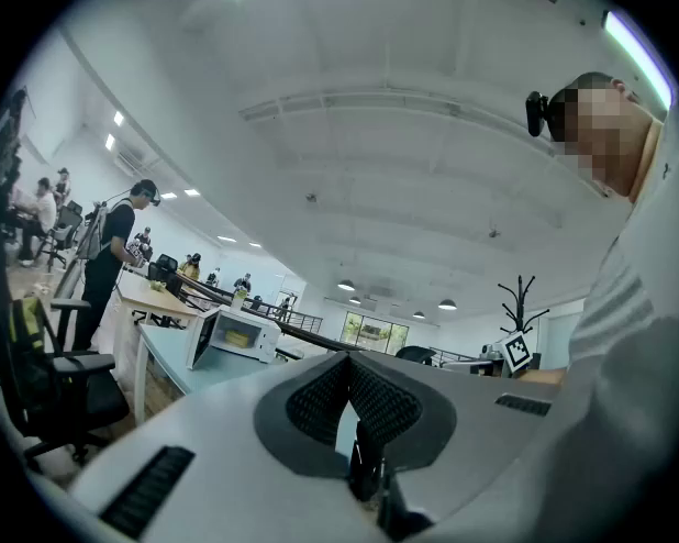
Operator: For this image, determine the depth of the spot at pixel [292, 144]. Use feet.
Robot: 7.9 ft.
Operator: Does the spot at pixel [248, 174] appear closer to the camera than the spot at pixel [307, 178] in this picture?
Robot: Yes.
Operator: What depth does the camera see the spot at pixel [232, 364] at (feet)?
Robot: 2.5 ft.
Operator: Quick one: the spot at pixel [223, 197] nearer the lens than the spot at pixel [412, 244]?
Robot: Yes.
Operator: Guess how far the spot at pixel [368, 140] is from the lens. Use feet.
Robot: 6.8 ft.
